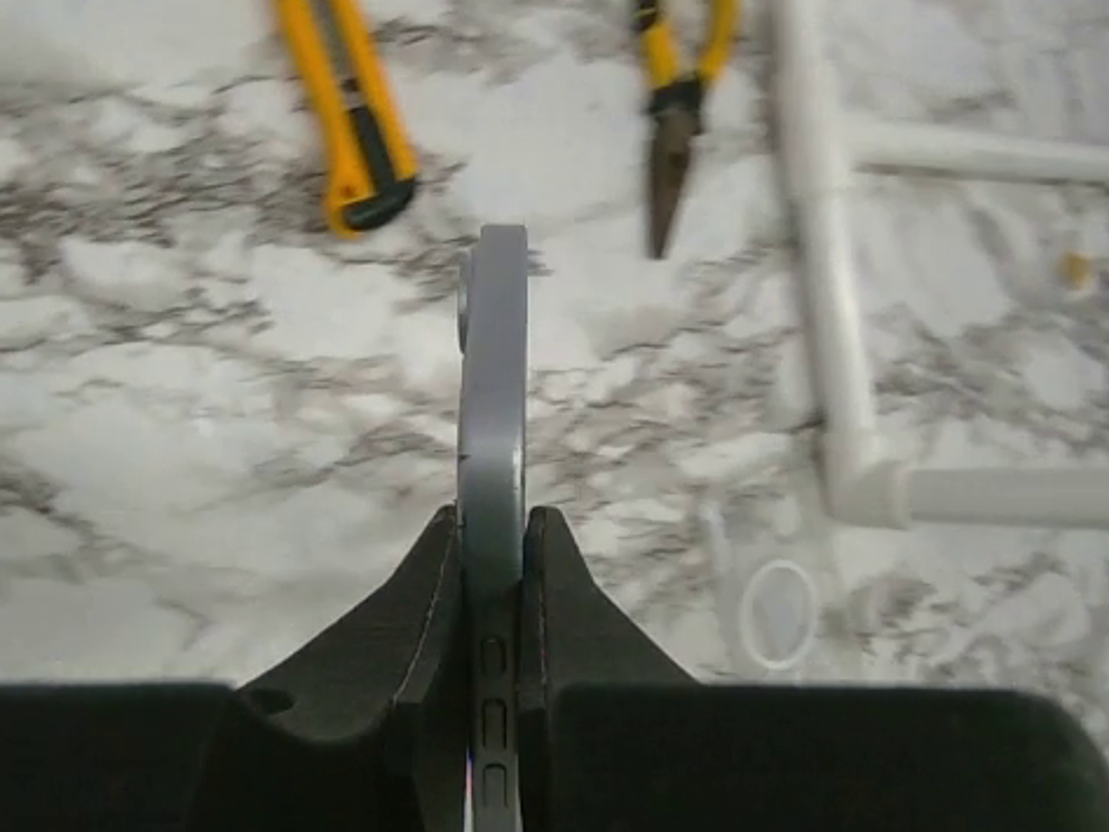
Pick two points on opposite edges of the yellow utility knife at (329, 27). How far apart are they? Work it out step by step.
Actual span: about 2.9 cm
Edges: (286, 40), (362, 19)
Span in pixels = sqrt((362 - 286)^2 + (40 - 19)^2) = 79 px
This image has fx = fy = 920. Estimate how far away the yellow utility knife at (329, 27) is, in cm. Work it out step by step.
Depth = focal length * actual span / span in pixels = 920 * 2.9 / 79 = 33.8 cm
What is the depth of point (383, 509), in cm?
34.4
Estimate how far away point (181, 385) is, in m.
0.306
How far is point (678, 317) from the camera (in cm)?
43.1
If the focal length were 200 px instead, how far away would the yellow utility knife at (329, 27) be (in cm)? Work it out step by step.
Depth = focal length * actual span / span in pixels = 200 * 2.9 / 79 = 7.3 cm
